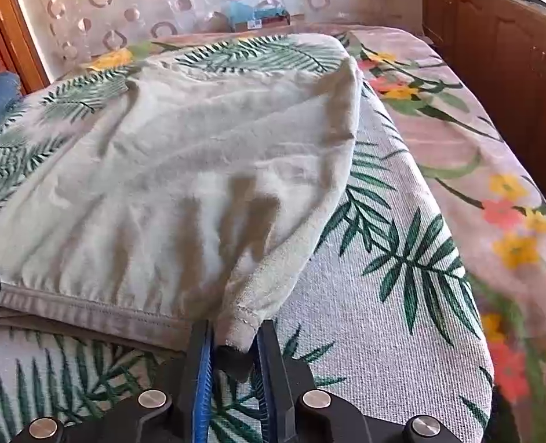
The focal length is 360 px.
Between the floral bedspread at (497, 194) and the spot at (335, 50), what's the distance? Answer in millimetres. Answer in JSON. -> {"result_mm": 401}
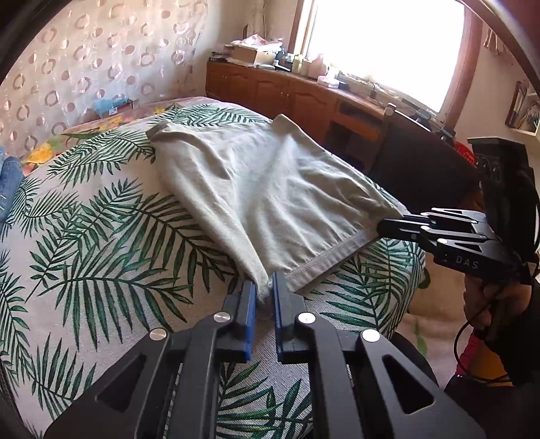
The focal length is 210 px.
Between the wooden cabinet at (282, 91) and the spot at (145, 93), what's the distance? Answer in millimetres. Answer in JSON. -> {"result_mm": 1221}
